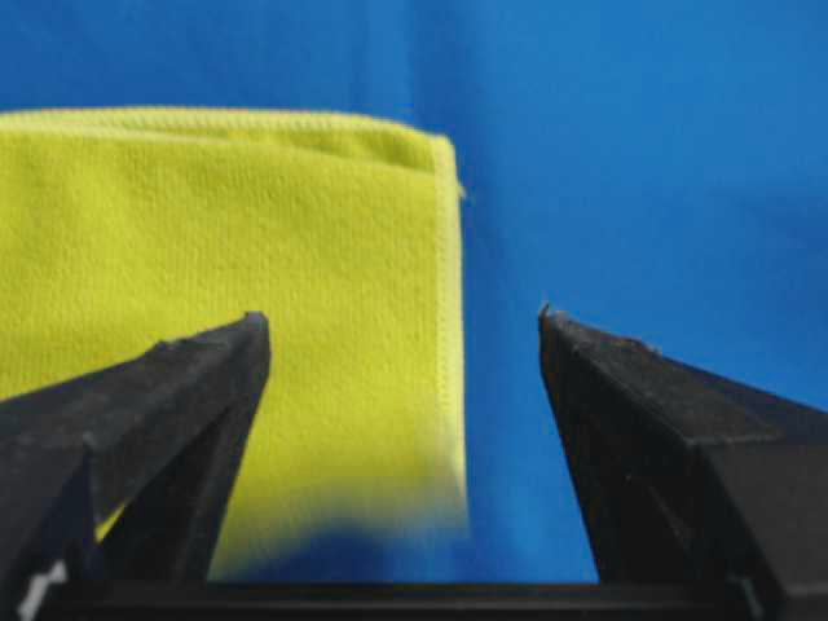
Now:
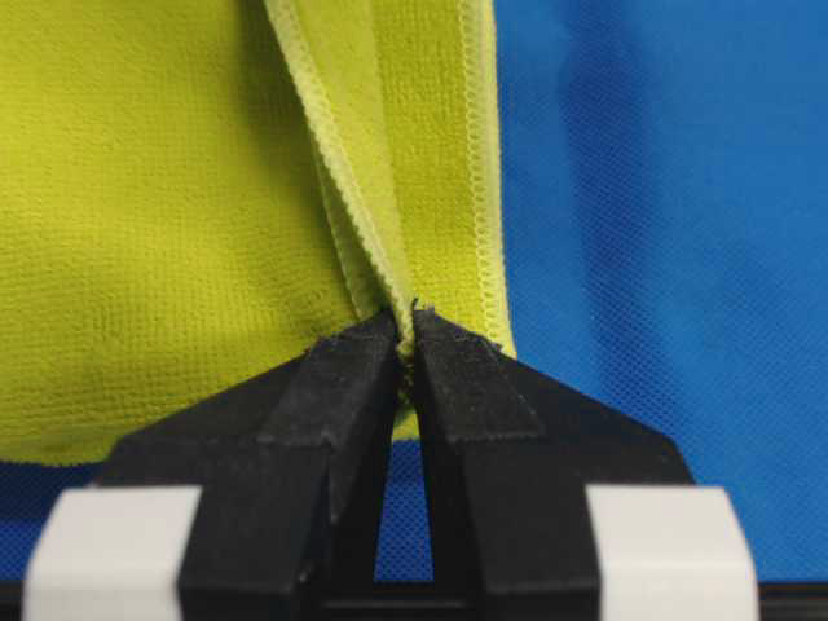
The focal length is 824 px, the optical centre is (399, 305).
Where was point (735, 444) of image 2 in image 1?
out of view
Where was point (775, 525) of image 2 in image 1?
out of view
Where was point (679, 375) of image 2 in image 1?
out of view
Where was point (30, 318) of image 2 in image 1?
out of view
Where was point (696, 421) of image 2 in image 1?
out of view
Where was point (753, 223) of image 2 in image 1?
hidden
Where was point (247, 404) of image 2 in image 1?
on the gripper
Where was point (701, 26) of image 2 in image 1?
hidden
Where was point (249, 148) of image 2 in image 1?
hidden
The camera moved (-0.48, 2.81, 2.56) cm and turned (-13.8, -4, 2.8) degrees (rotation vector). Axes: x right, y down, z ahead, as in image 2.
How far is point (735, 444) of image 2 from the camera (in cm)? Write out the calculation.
In image 1: out of view, so can't triangulate
Depth ≈ 16.6 cm
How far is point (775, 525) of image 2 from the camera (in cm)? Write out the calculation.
In image 1: out of view, so can't triangulate
Depth ≈ 16.4 cm
